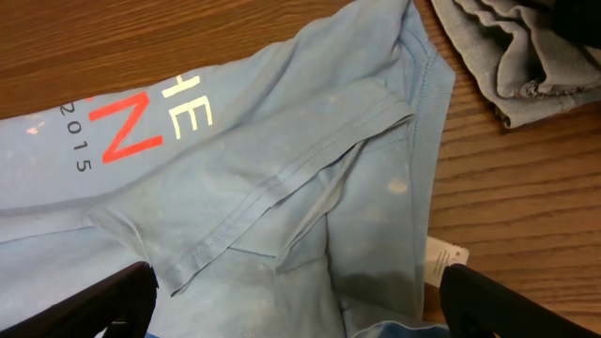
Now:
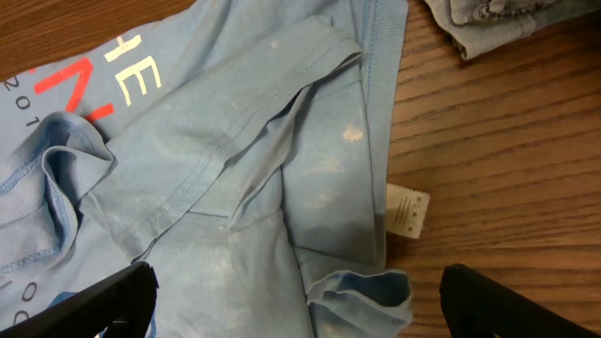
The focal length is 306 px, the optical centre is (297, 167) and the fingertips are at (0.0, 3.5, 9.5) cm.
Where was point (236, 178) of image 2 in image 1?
[279, 218]
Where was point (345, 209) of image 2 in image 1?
[386, 258]
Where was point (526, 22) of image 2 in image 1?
[566, 100]
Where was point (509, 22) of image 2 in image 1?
[550, 99]
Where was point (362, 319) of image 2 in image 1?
out of view
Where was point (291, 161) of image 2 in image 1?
[336, 207]
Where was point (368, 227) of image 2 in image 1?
[409, 278]
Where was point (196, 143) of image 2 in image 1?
[246, 182]
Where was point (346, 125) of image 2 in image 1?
[391, 178]
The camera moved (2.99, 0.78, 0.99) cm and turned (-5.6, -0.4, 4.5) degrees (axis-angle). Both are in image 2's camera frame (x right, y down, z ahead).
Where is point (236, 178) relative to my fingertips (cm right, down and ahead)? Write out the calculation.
Same point in image 1: (279, 218)
Lens distortion: small
Without the rotation = (279, 218) rotated by (5.6, 0.4, -4.5) degrees = (284, 189)
Shift in x = 284 - 236 = 48 px
Pixels from centre = 284 - 297 = -13 px
Depth = (focal length * move right - pixels from centre * move ahead) / shift = (306 * 2.99 - (-13) * 0.99) / 48 = (914.94 - (-12.87)) / 48 = 927.81 / 48 = 19.3 cm
Right of the camera = (x - centre x) * depth / focal length = (236 - 297) * 19.3 / 306 = -3.8 cm
Down from the camera = (y - centre y) * depth / focal length = (178 - 167) * 19.3 / 306 = 0.7 cm
Offset = (right, down, depth) - fingertips = (-3.8, 0.7, 19.3) - (0.0, 3.5, 9.5) = (-3.8, -2.8, 9.8) cm
If I closed now, would that point be between the fingertips? no
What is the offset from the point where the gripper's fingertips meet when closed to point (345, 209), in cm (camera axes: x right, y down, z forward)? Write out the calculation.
Same point in image 1: (386, 258)
Lens distortion: small
Without the rotation = (386, 258) rotated by (5.6, 0.4, -4.5) degrees = (392, 219)
Shift in x = 392 - 345 = 47 px
Pixels from centre = 392 - 297 = 95 px
Depth = (focal length * move right - pixels from centre * move ahead) / shift = (306 * 2.99 - 95 * 0.99) / 47 = (914.94 - 94.05) / 47 = 820.89 / 47 = 17.5 cm
Right of the camera = (x - centre x) * depth / focal length = (345 - 297) * 17.5 / 306 = 2.7 cm
Down from the camera = (y - centre y) * depth / focal length = (209 - 167) * 17.5 / 306 = 2.4 cm
Offset = (right, down, depth) - fingertips = (2.7, 2.4, 17.5) - (0.0, 3.5, 9.5) = (2.7, -1.1, 8.0) cm
If I closed now, would that point be between the fingertips? no
